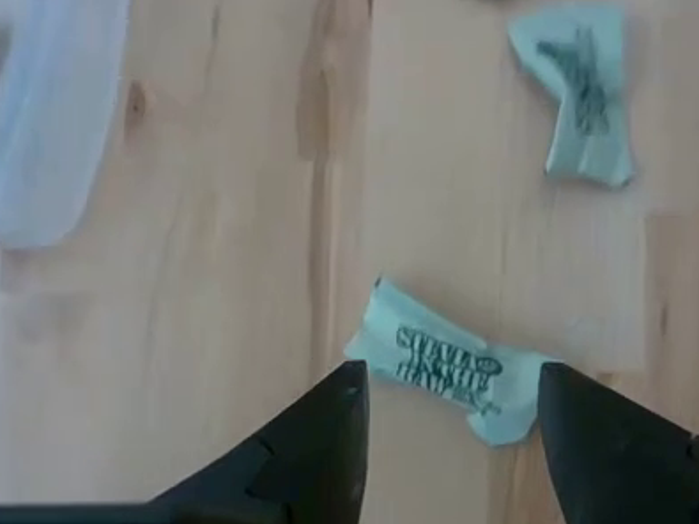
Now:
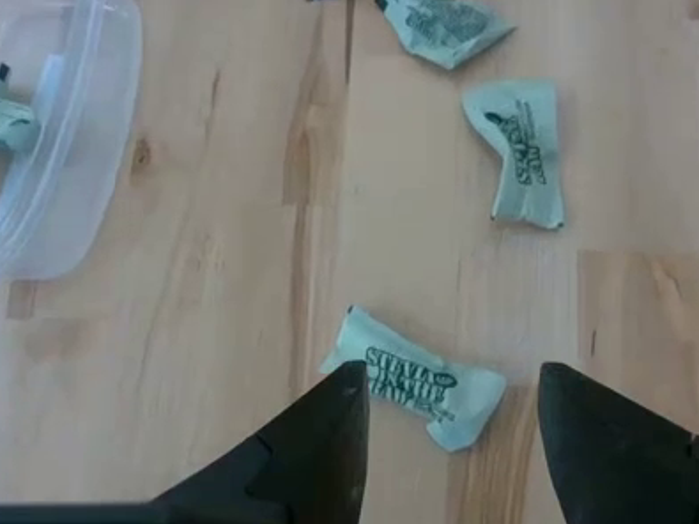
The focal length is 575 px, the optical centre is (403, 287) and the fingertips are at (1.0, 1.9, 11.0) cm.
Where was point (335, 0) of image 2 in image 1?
out of view
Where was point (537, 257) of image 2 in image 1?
[598, 220]
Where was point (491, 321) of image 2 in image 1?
[542, 296]
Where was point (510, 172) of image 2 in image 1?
[567, 119]
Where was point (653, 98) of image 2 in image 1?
out of view
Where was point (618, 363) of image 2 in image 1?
[693, 345]
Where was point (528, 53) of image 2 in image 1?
out of view
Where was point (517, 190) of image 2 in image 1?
[576, 140]
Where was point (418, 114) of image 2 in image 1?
[455, 48]
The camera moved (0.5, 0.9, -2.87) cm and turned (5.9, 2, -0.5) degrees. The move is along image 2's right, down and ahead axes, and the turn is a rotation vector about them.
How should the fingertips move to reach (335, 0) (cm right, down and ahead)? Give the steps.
Match in image 1: out of view, so can't triangulate
Depth by eye: about 24.2 cm
Right of the camera = (x - centre x) * depth / focal length = (335 - 403) * 24.2 / 575 = -2.9 cm
Down from the camera = (y - centre y) * depth / focal length = (0 - 287) * 24.2 / 575 = -12.1 cm
From the fingertips = (right, down, depth) - fingertips = (-2.9, -12.1, 24.2) - (1.0, 1.9, 11.0) = (-3.9, -14.0, 13.2) cm
Between the fingers? no
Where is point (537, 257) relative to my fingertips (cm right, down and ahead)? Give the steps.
Match in image 1: (598, 220)
Lens distortion: small
With the camera's turn undone = (598, 220) rotated by (-5.9, -2, 0.5) degrees = (575, 282)
Shift in x = 575 - 537 = 38 px
Pixels from centre = 575 - 403 = 172 px
Depth = (focal length * move right - pixels from centre * move ahead) / shift = (575 * 0.5 - 172 * (-2.87)) / 38 = (287.5 - (-493.64)) / 38 = 781.14 / 38 = 20.6 cm
Right of the camera = (x - centre x) * depth / focal length = (537 - 403) * 20.6 / 575 = 4.8 cm
Down from the camera = (y - centre y) * depth / focal length = (257 - 287) * 20.6 / 575 = -1.1 cm
From the fingertips = (right, down, depth) - fingertips = (4.8, -1.1, 20.6) - (1.0, 1.9, 11.0) = (3.8, -3.0, 9.6) cm
Between the fingers? no
